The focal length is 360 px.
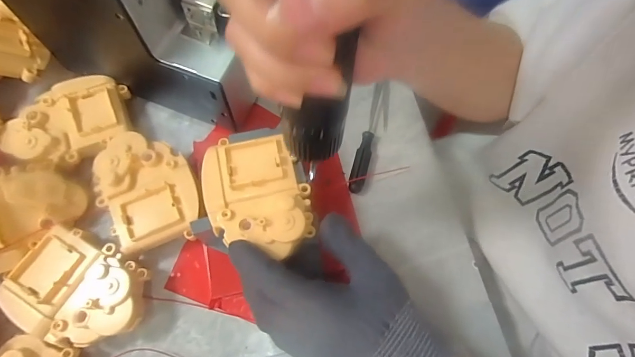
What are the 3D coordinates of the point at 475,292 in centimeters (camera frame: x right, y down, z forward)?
(13.1, 9.4, 29.9)

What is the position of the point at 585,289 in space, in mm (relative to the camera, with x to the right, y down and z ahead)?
(185, 77, 249)

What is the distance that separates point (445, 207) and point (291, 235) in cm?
15.5

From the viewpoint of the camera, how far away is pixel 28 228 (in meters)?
0.283

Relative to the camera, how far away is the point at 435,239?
31.4cm

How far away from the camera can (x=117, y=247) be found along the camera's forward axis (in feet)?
0.920

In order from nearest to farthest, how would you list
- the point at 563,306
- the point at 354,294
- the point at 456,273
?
the point at 354,294, the point at 563,306, the point at 456,273

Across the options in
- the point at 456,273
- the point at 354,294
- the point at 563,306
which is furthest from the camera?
the point at 456,273

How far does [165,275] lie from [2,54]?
0.744ft

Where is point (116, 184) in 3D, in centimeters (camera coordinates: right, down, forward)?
(-16.1, 0.5, 29.3)

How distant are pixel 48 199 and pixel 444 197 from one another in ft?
1.079

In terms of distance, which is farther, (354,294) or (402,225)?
(402,225)

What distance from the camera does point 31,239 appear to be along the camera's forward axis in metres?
0.285

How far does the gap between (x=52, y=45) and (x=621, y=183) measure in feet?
1.472

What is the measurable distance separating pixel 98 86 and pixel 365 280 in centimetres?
28.5

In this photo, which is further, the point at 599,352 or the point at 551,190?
the point at 551,190

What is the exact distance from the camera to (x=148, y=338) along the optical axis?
0.282 metres

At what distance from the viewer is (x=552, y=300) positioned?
273 millimetres

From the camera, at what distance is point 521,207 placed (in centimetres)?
31.7

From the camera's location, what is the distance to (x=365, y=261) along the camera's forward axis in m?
0.248

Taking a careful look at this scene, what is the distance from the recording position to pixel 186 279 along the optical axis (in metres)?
0.302

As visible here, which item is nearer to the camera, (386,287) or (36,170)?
(386,287)

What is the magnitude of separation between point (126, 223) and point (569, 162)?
33.6 cm
